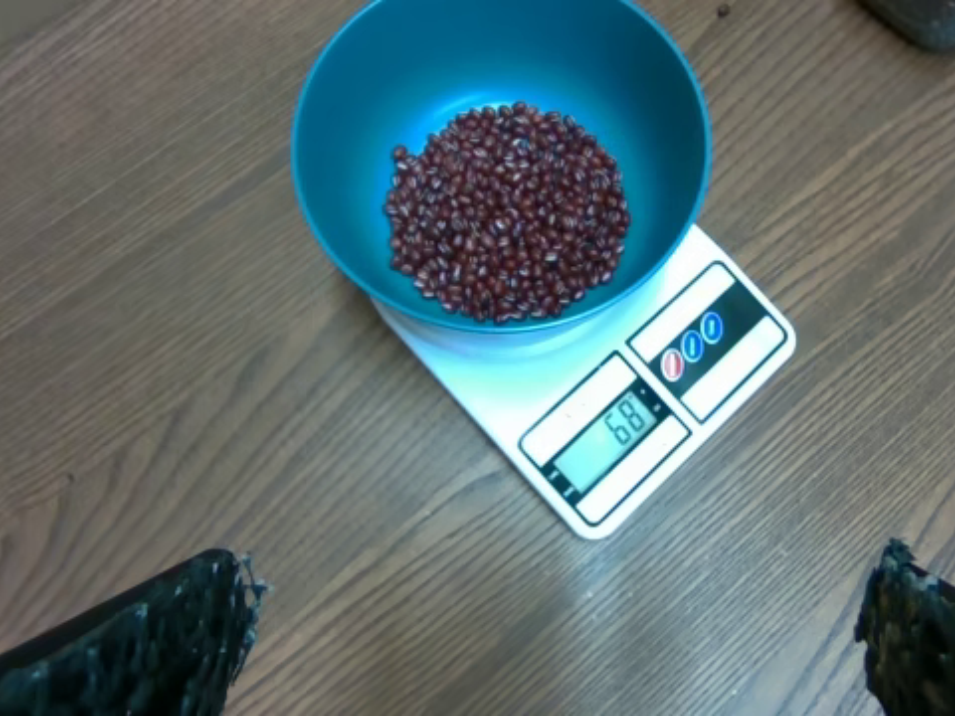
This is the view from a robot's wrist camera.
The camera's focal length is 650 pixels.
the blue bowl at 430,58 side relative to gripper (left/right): left
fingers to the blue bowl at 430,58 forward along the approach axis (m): 0.262
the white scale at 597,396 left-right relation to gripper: right
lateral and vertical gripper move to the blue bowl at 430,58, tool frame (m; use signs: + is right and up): -0.063, 0.066
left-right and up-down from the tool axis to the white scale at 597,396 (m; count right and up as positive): 0.016, -0.081
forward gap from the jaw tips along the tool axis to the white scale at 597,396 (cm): 20.2
